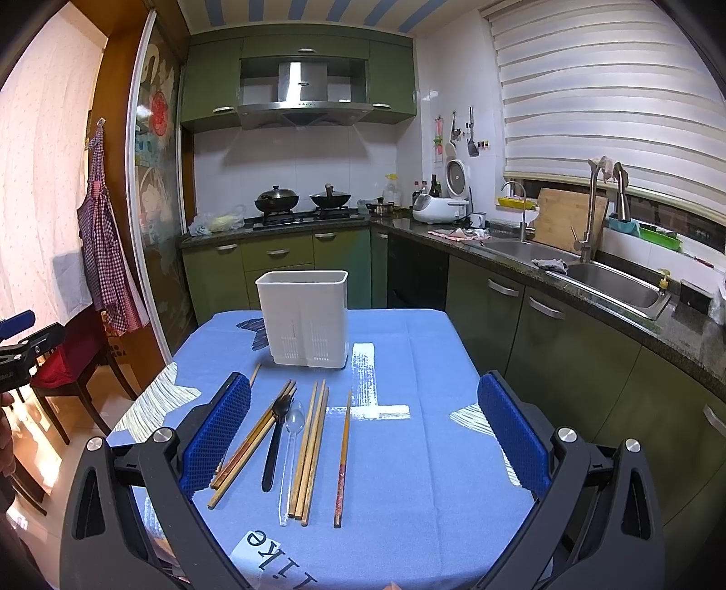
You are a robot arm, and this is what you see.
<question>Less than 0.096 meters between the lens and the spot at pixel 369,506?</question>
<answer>No.</answer>
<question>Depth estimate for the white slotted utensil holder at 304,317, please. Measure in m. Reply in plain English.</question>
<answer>Roughly 0.436 meters.</answer>
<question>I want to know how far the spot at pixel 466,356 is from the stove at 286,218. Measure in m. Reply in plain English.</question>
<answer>1.689 meters</answer>
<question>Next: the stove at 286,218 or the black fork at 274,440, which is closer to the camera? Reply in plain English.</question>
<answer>The black fork is nearer the lens.</answer>
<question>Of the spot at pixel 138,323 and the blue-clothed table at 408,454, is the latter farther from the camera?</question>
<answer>No.</answer>
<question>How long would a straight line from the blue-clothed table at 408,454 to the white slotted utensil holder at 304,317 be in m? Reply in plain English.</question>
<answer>Straight line: 0.256 meters.</answer>
